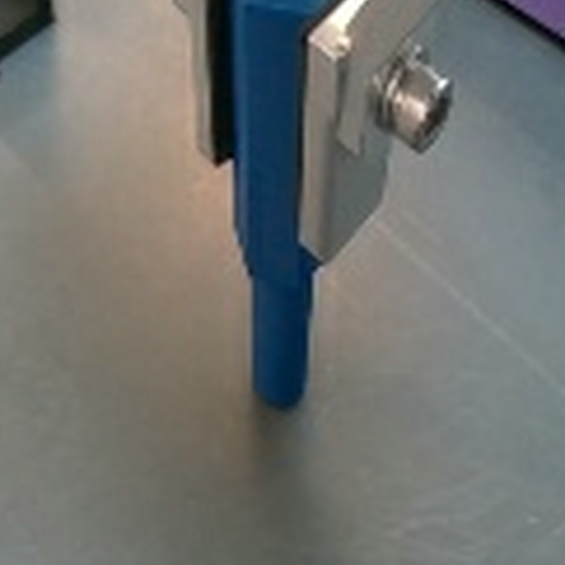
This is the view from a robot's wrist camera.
Query: Which one is closer up, the spot at [231, 245] or the spot at [347, 441]?
Result: spot at [347, 441]
Query: Camera distance of the spot at [53, 95] (mm)? Number only.
Result: 254
Query: Looking at this photo, what's the depth of the spot at [497, 352] (mm)? Number only.
Result: 208
Query: From the camera's point of view, which is nearer: the spot at [282, 380] or the spot at [277, 123]?
Result: spot at [277, 123]
Query: Please report the distance between the lens and the spot at [483, 212]. [mm] Number only.
Result: 232
Query: Checking: how far is the spot at [282, 380] from the spot at [497, 352] (mm)? Number only.
Result: 63
